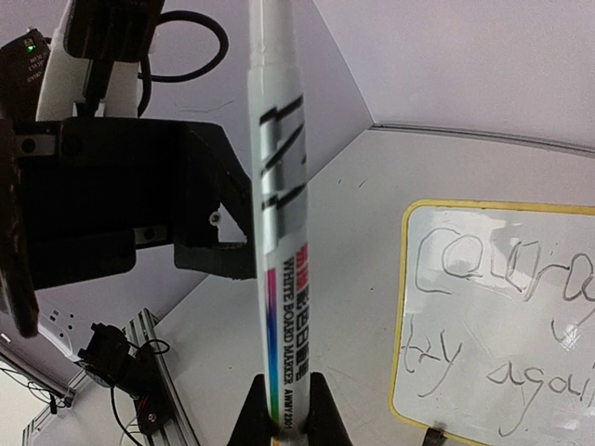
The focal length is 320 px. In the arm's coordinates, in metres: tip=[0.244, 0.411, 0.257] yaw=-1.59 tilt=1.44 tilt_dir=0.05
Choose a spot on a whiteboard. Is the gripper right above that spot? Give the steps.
Whiteboard: at (495, 352)
Going straight down, the gripper lands: below the picture
Gap right in the picture ≈ 0.089 m
Gap up in the picture ≈ 0.056 m
Picture right, in the arm's axes = (cos(yaw), sin(yaw)) = (cos(-1.59), sin(-1.59)) = (-0.019, -1.000)
Picture up, in the arm's axes = (-sin(yaw), cos(yaw)) = (1.000, -0.019)
Move = gap right × picture right + gap up × picture up = 0.089 × (-0.019, -1.000) + 0.056 × (1.000, -0.019) = (0.054, -0.090) m
Target = tip + move = (0.244, 0.411) + (0.054, -0.090) = (0.298, 0.321) m
Distance to move = √(0.054² + (-0.090)²) = 0.105 m
Lined up (within 0.02 m)? 0.105 ≥ 0.02, so no
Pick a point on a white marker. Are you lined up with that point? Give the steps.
White marker: at (280, 178)
Going straight down, the gripper lands: below the picture
Gap right in the picture ≈ 0.031 m
Gap up in the picture ≈ 0.003 m
Picture right, in the arm's axes = (cos(yaw), sin(yaw)) = (cos(-1.59), sin(-1.59)) = (-0.019, -1.000)
Picture up, in the arm's axes = (-sin(yaw), cos(yaw)) = (1.000, -0.019)
Move = gap right × picture right + gap up × picture up = 0.031 × (-0.019, -1.000) + 0.003 × (1.000, -0.019) = (0.002, -0.031) m
Target = tip + move = (0.244, 0.411) + (0.002, -0.031) = (0.246, 0.380) m
Distance to move = √(0.002² + (-0.031)²) = 0.031 m
Lined up (within 0.02 m)? 0.031 ≥ 0.02, so no
